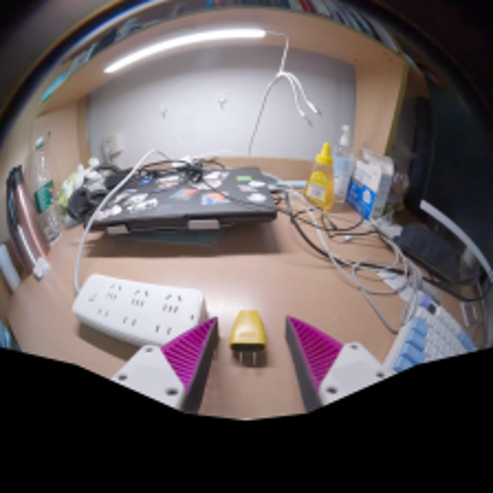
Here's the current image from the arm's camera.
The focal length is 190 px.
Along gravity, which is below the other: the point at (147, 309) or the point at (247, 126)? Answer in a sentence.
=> The point at (147, 309) is lower.
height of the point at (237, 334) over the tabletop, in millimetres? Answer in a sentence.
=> Its height is 28 mm.
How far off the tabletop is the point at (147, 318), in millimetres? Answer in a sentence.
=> It's 30 mm up.
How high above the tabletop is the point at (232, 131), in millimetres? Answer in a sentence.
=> Its height is 137 mm.
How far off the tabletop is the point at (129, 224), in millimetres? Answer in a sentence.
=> Its height is 50 mm.
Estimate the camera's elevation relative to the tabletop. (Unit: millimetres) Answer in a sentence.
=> The camera is at 188 mm.
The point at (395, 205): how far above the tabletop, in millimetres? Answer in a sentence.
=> Its height is 33 mm.
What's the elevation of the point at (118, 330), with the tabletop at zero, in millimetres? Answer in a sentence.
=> Its height is 28 mm.
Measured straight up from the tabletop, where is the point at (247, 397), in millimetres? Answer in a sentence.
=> Its height is 0 mm.
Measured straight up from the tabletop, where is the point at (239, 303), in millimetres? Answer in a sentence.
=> It's 0 mm up.
